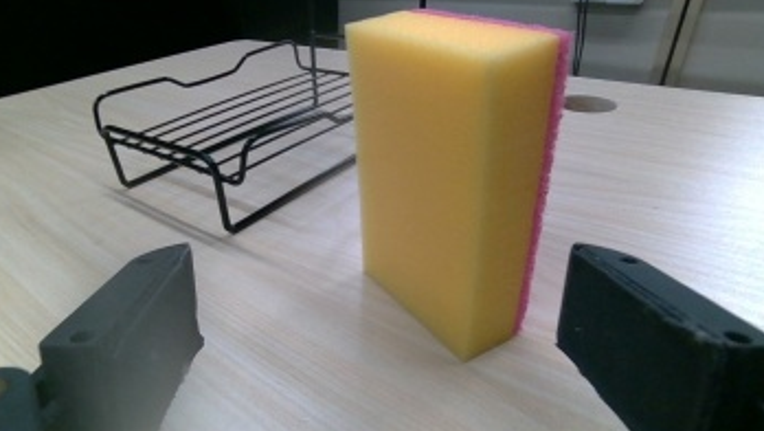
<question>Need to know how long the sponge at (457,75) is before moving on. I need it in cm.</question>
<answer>Approximately 11.1 centimetres.</answer>
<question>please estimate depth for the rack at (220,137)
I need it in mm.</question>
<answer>Approximately 387 millimetres.</answer>
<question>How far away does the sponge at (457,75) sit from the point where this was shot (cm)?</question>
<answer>Approximately 12.7 centimetres.</answer>
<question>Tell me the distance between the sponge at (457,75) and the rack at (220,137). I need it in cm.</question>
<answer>Approximately 29.1 centimetres.</answer>
